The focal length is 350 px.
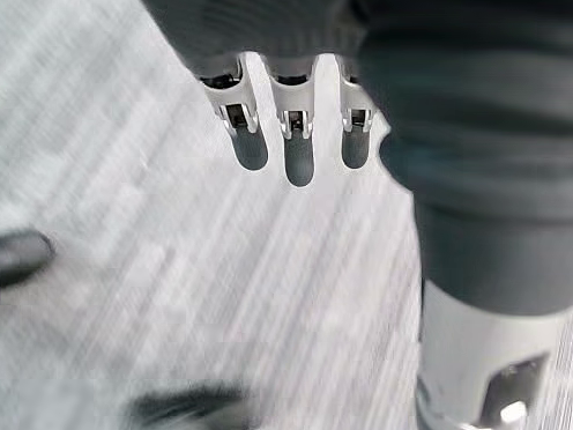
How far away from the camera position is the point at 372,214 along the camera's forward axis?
663 millimetres

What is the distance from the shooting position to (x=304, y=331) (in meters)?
0.598

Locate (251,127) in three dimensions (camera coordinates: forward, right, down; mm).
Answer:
(144, -14, -35)

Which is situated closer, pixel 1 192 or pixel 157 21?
pixel 157 21

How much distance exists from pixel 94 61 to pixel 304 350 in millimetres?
580

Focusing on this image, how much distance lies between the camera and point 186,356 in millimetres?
559

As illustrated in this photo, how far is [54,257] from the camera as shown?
1.793ft

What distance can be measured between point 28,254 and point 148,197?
17.5 cm

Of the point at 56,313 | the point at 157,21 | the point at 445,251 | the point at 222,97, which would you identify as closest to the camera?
the point at 445,251

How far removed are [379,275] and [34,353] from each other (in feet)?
1.813

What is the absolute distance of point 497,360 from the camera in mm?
59

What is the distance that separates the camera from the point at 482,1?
36 mm

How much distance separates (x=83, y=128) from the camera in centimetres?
57.5

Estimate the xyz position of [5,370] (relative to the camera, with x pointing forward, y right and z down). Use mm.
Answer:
(516, -384, 215)

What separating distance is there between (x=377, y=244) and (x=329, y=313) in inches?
6.35

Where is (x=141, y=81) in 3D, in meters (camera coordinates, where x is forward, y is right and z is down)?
(0.604, -0.233, -0.217)

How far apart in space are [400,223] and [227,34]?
25.96 inches

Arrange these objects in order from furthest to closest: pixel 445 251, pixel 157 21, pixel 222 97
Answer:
1. pixel 222 97
2. pixel 157 21
3. pixel 445 251

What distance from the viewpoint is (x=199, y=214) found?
0.589 metres

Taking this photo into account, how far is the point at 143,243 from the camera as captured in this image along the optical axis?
0.572 metres

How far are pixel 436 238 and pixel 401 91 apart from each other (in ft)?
0.080

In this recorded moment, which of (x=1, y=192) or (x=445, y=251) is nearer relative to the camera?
(x=445, y=251)
